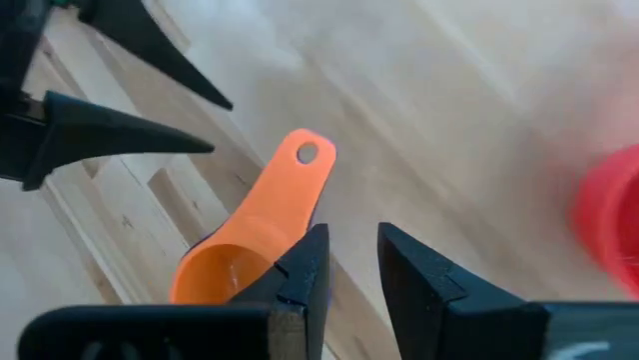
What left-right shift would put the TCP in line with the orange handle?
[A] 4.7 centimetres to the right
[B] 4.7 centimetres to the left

B

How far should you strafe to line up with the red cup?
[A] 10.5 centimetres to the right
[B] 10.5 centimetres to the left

A

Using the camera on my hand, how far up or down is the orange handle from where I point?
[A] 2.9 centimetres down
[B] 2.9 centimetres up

A

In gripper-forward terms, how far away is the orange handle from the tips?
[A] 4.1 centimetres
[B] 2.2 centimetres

A

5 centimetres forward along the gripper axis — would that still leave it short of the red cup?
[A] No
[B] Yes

A

